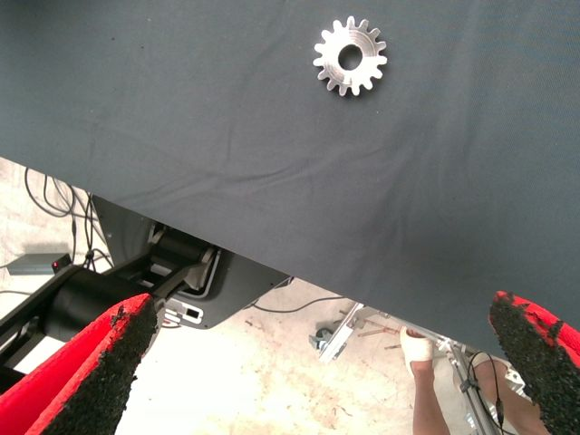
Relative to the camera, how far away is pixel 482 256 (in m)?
0.310

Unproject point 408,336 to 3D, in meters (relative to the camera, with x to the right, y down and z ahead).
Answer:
(0.450, 0.495, 1.382)

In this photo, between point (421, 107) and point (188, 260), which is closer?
point (421, 107)

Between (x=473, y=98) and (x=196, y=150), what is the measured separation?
0.756ft

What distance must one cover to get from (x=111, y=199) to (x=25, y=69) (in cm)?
13.0

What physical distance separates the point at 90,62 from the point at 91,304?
42.4 centimetres

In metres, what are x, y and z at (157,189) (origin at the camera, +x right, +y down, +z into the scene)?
(-0.129, -0.021, 0.322)

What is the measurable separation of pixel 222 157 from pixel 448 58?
196mm

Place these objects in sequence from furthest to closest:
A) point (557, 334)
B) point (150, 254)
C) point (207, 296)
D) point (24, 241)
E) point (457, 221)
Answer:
point (24, 241) > point (207, 296) > point (150, 254) > point (457, 221) > point (557, 334)

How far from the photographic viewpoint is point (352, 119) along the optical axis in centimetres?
28.3

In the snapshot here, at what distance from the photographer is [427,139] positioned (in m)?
0.281

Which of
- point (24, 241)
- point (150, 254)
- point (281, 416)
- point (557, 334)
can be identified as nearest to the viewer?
point (557, 334)

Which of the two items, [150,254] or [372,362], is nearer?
[150,254]

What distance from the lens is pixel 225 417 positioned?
173.8 cm

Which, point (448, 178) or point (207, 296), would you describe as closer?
point (448, 178)

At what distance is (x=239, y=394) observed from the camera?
168.4 cm

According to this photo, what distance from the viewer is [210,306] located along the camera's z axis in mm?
1091

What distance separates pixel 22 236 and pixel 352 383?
1593mm

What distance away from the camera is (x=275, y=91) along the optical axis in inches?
11.12

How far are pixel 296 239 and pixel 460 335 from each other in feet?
0.617

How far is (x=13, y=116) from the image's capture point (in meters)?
0.313

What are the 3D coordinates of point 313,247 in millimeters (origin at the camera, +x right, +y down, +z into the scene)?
(16, 33, 327)

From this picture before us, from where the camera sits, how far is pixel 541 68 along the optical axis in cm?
25.2
